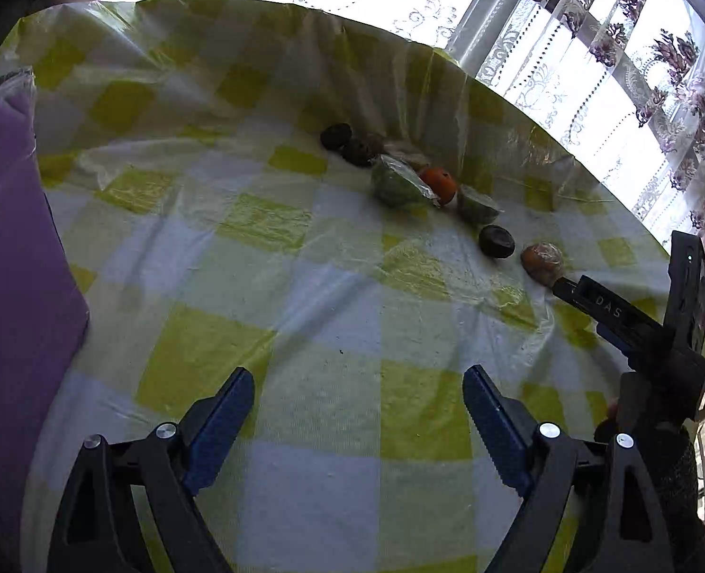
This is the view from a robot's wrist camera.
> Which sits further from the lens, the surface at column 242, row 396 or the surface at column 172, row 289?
The surface at column 172, row 289
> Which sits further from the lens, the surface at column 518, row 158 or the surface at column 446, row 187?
The surface at column 518, row 158
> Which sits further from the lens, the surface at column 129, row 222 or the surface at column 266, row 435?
The surface at column 129, row 222
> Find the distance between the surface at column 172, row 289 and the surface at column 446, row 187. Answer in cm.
28.5 cm
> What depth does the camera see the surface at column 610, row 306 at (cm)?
14.5 cm
